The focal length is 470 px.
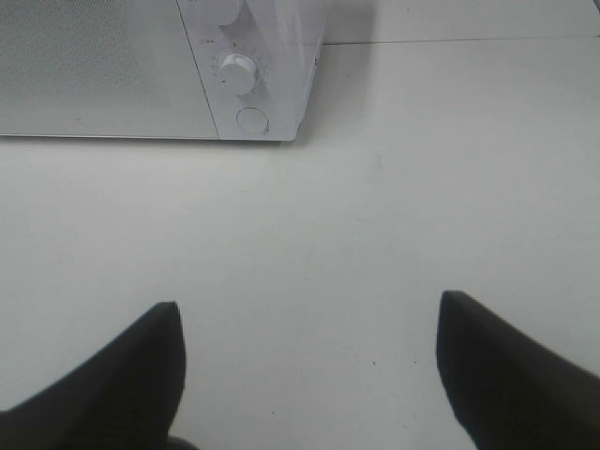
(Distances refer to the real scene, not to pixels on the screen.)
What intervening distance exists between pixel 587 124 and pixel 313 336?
40.6 centimetres

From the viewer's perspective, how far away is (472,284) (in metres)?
0.41

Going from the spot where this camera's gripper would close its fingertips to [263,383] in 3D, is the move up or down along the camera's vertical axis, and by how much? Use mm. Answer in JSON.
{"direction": "down", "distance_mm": 104}

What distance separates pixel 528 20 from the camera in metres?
0.70

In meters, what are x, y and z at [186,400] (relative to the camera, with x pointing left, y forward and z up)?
(0.087, 0.358, -0.147)

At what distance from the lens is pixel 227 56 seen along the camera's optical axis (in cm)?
46.8

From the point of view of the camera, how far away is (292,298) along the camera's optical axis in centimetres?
41.1

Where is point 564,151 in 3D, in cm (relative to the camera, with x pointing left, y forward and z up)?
(-28.7, 51.3, 6.1)

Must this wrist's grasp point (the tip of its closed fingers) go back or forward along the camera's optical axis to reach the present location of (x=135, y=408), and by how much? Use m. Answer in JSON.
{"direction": "back", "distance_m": 0.026}

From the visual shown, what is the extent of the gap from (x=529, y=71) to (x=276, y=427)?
537mm

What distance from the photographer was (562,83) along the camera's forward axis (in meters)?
0.59

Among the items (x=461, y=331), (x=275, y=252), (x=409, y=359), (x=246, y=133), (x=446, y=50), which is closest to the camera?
(x=461, y=331)

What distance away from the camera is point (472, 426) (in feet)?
0.31

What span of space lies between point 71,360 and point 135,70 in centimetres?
47.4

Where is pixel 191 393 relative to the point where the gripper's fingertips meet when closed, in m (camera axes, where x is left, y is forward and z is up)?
(0.083, 0.241, -0.111)

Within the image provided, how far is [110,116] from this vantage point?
55.6cm

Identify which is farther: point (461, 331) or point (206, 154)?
point (206, 154)

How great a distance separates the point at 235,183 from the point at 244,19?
17.0cm

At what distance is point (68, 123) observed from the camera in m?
0.57

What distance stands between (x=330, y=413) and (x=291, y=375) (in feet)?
0.14

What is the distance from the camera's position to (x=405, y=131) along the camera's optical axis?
21.83 inches

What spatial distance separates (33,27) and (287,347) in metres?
0.41

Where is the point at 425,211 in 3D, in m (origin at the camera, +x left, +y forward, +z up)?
(-0.125, 0.469, -0.004)

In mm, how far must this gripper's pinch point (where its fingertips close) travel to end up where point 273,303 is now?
295

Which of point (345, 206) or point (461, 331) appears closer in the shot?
point (461, 331)

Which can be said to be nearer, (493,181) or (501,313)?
(501,313)

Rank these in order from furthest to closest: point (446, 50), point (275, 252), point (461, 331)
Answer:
point (446, 50) > point (275, 252) > point (461, 331)
